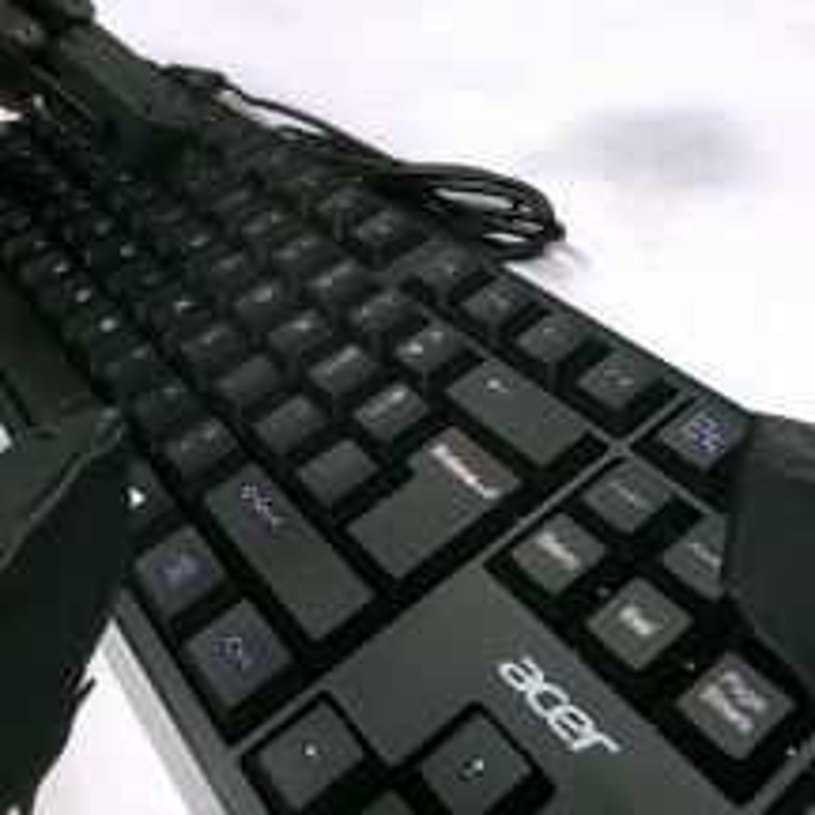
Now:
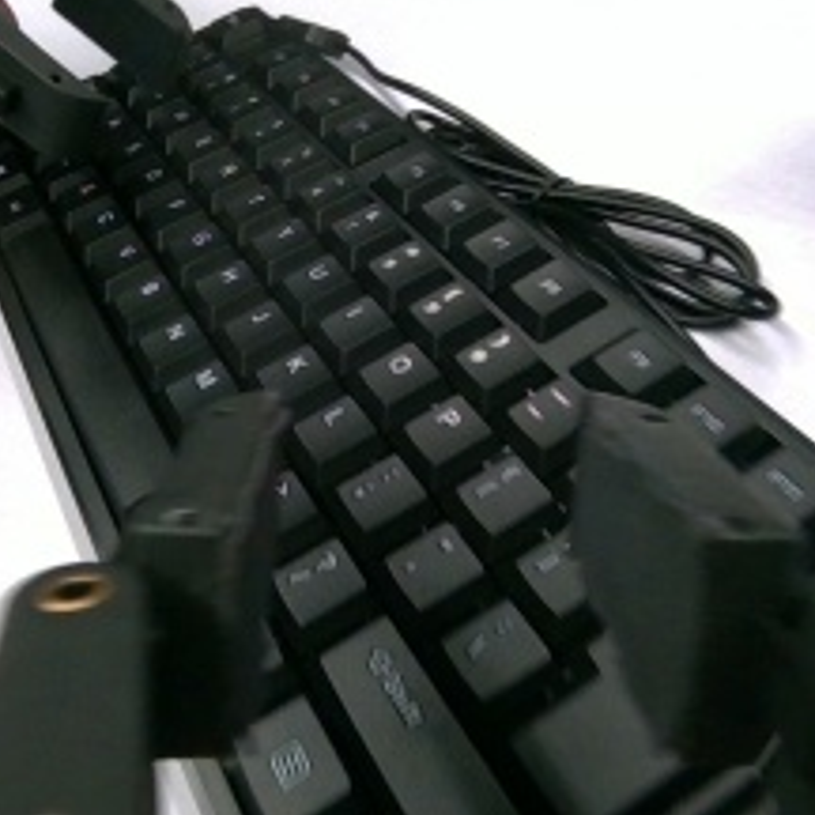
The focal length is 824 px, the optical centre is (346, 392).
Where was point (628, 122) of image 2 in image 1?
[458, 122]
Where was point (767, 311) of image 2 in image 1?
[557, 236]
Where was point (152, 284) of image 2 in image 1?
[62, 265]
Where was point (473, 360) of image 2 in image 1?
[321, 285]
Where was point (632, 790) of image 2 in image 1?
[436, 542]
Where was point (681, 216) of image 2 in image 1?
[493, 179]
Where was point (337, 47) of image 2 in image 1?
[217, 84]
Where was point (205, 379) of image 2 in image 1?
[108, 325]
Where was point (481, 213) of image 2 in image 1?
[329, 185]
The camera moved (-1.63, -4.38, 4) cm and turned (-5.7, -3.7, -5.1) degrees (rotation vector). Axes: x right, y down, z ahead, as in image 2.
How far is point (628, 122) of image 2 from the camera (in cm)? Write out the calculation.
Match in image 1: (458, 122)
Lens distortion: small
With the camera's turn undone = (458, 122) rotated by (5.7, 3.7, 5.1) degrees = (547, 38)
Shift in y = 38 − 122 = -84 px
Pixels from centre = 38 − 392 = -354 px
Depth = (focal length × move down − pixels from centre × move ahead) ÷ shift = (824 × (-4.38) − (-354) × 4) ÷ (-84) = (-3609.12 − (-1416)) ÷ (-84) = -2193.12 ÷ (-84) = 26.1 cm
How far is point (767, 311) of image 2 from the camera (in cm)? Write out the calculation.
Match in image 1: (557, 236)
Lens distortion: small
With the camera's turn undone = (557, 236) rotated by (5.7, 3.7, 5.1) degrees = (638, 168)
Shift in y = 168 − 311 = -143 px
Pixels from centre = 168 − 392 = -224 px
Depth = (focal length × move down − pixels from centre × move ahead) ÷ shift = (824 × (-4.38) − (-224) × 4) ÷ (-143) = (-3609.12 − (-896)) ÷ (-143) = -2713.12 ÷ (-143) = 19.0 cm
